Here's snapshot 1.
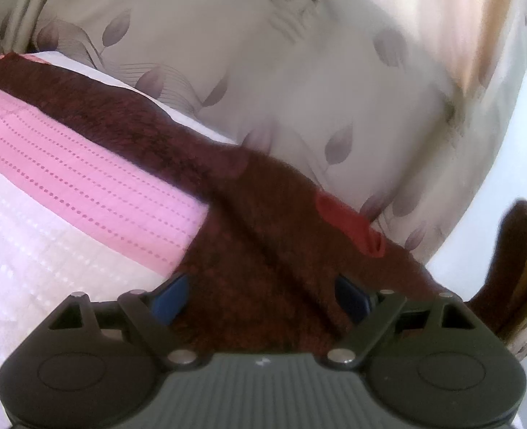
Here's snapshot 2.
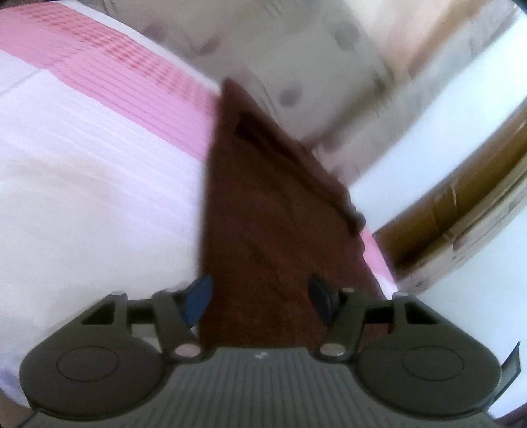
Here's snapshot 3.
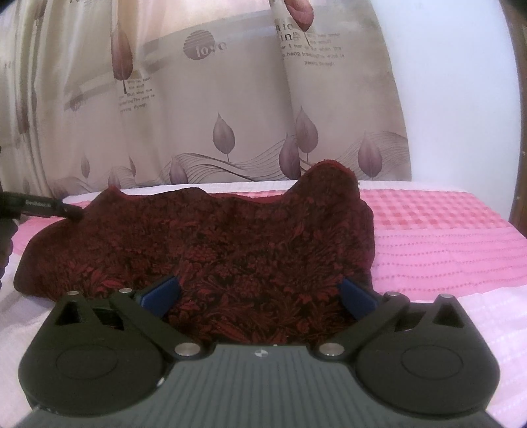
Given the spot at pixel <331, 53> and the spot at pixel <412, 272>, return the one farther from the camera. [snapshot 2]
spot at pixel <412, 272>
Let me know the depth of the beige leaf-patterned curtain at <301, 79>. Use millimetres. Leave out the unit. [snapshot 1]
448
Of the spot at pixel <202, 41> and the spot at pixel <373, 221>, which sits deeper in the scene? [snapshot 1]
spot at pixel <373, 221>
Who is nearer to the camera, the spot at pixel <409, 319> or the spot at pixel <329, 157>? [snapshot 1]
spot at pixel <409, 319>
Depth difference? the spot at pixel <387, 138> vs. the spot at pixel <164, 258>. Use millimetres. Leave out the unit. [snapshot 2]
554
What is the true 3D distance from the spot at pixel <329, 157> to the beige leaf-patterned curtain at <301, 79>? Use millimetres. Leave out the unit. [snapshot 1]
165
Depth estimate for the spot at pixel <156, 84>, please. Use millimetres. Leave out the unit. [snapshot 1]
457
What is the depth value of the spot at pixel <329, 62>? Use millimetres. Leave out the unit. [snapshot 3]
400
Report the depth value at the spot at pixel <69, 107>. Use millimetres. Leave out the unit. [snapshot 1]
222
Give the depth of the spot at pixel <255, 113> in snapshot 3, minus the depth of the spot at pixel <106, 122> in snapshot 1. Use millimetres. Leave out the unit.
249
